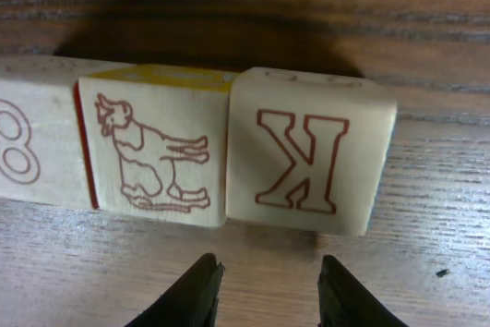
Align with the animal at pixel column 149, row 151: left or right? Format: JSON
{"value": "left"}
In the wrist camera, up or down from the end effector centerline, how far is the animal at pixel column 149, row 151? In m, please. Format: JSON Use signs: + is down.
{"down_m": -0.047}
